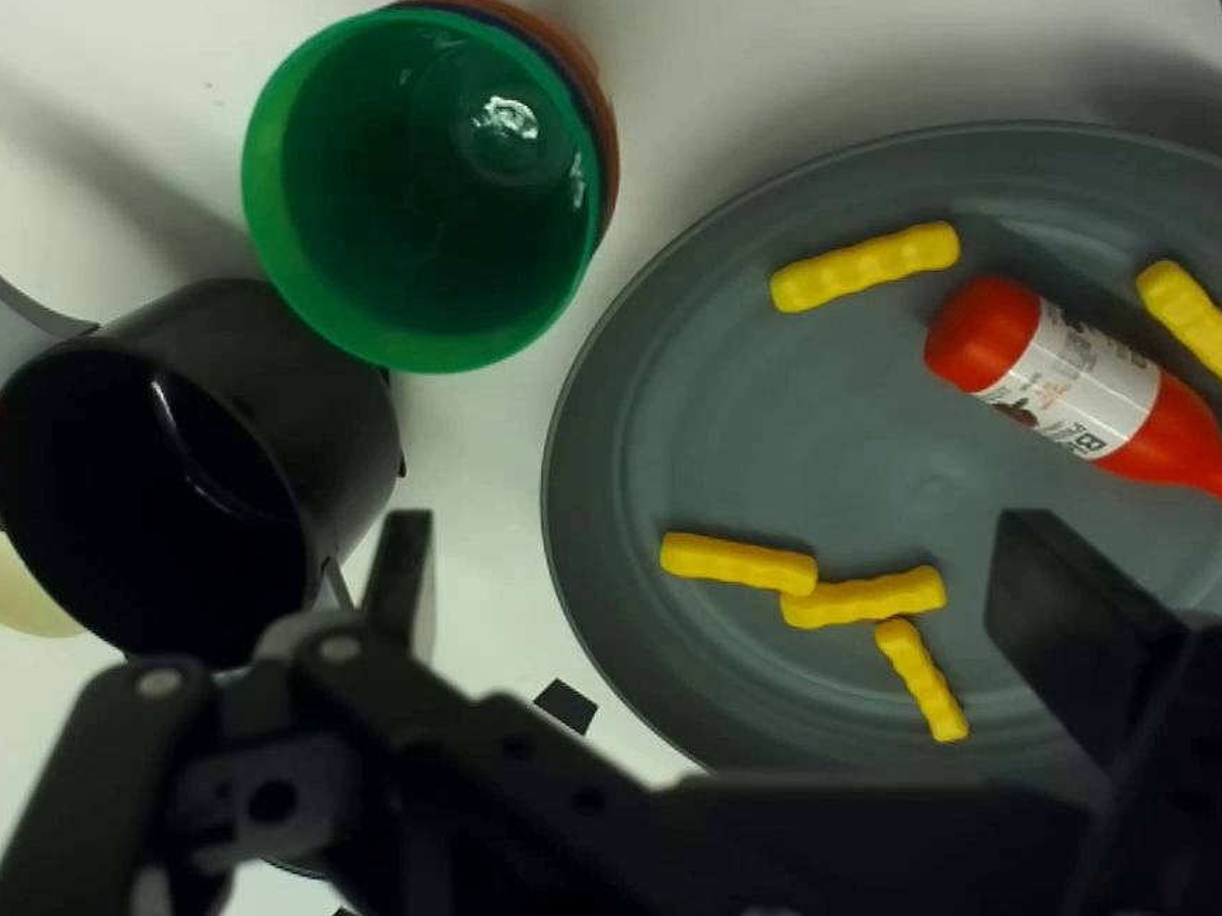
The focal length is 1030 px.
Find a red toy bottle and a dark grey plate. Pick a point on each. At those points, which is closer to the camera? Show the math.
Red toy bottle: at (1083, 386), depth ≈ 28.0 cm
Dark grey plate: at (644, 310), depth ≈ 31.1 cm
Depths: 28.0 < 31.1
Answer: red toy bottle
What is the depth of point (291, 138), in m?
0.244
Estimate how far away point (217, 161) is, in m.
0.351
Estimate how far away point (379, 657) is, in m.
0.114
